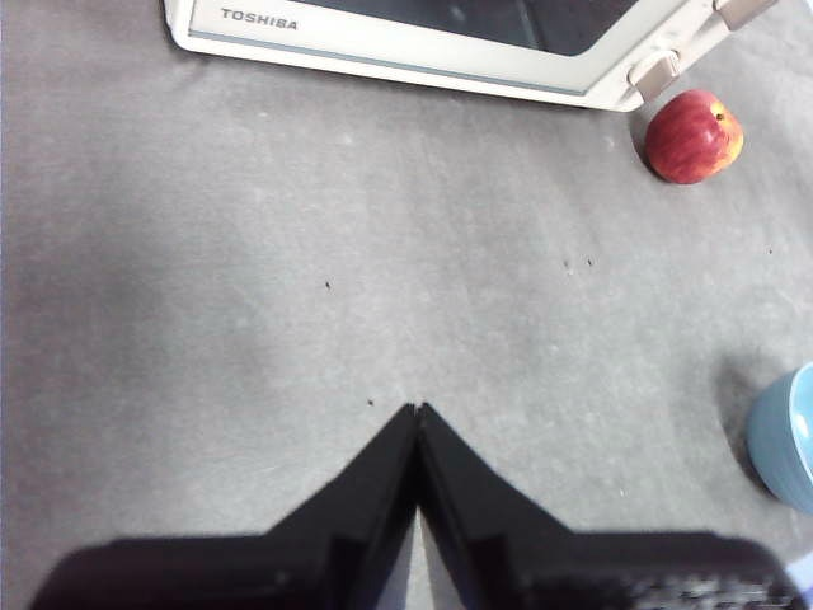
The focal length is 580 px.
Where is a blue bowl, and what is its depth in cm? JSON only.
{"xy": [780, 420], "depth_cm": 41.1}
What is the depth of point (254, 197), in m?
0.332
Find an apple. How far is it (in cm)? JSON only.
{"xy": [692, 142], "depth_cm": 48.0}
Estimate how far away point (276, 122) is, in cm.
35.5
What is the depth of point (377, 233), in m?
0.362
